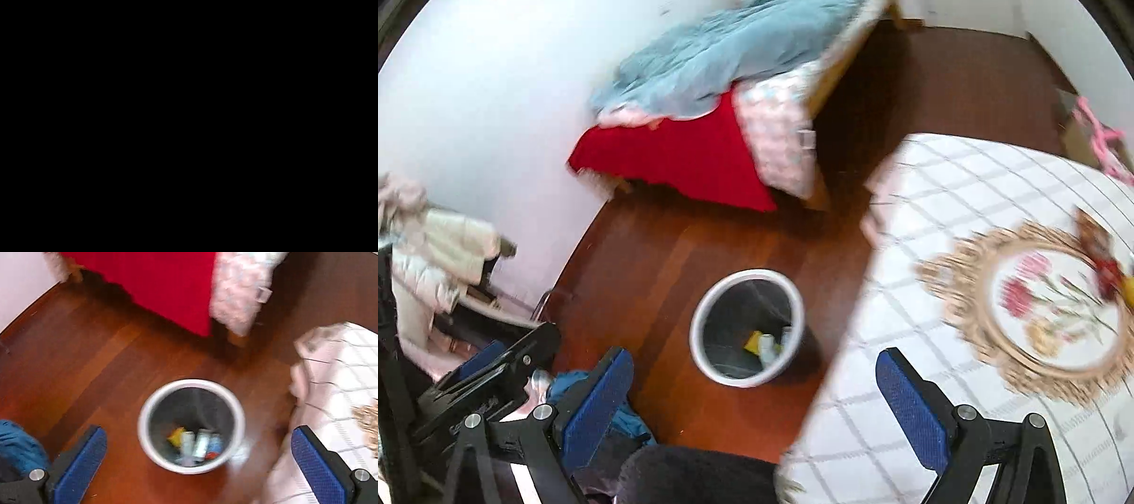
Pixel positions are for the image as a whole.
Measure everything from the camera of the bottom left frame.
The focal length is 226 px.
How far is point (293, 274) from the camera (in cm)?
135.8
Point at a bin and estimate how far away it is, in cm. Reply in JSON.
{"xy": [192, 424], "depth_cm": 71.5}
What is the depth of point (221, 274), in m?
0.704
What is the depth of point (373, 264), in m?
1.559
